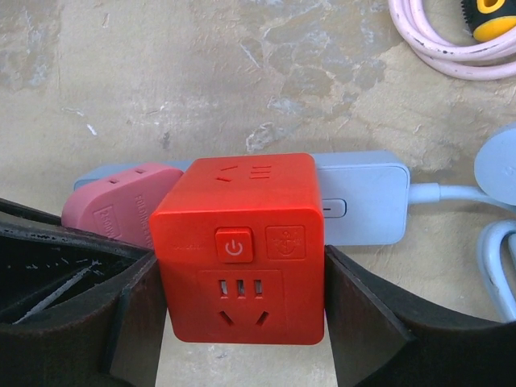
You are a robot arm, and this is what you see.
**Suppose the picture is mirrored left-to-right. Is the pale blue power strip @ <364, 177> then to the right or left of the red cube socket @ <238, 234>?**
left

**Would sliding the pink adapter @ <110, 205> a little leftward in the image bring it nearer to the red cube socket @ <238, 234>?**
no

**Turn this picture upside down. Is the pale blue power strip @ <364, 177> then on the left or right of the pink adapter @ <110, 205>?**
left

